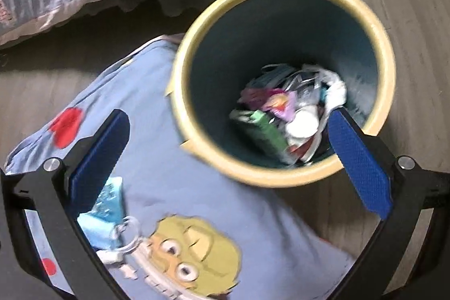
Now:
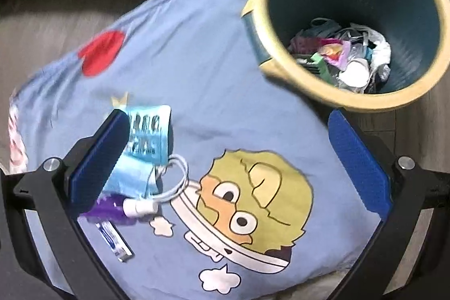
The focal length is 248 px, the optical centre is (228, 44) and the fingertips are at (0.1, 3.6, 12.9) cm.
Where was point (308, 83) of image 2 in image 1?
[219, 163]
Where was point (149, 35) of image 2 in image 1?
[100, 112]
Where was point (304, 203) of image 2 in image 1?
[234, 260]
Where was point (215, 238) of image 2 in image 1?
[168, 283]
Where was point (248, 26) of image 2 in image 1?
[171, 107]
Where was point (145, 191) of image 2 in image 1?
[111, 244]
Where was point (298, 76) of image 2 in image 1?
[211, 156]
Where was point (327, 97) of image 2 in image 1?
[238, 176]
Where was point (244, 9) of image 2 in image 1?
[166, 90]
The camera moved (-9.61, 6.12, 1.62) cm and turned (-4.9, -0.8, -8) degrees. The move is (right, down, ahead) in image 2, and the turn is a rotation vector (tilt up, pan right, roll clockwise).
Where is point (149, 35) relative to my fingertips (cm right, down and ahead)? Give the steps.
Same point in image 1: (100, 112)
Lens distortion: too large to triangulate
Depth by eye ≈ 33.6 cm
Right of the camera ≈ -11.0 cm
Down from the camera ≈ -1.4 cm
From the fingertips = (right, down, depth) - fingertips = (-11.0, -1.4, 33.6) - (0.1, 3.6, 12.9) = (-11.1, -5.0, 20.7) cm
Between the fingers? no
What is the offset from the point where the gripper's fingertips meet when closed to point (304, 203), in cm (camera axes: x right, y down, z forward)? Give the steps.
Same point in image 1: (234, 260)
Lens distortion: too large to triangulate
Depth by eye ≈ 19.7 cm
Right of the camera ≈ 7.4 cm
Down from the camera ≈ 15.5 cm
From the fingertips = (right, down, depth) - fingertips = (7.4, 15.5, 19.7) - (0.1, 3.6, 12.9) = (7.3, 11.9, 6.8) cm
Between the fingers? no
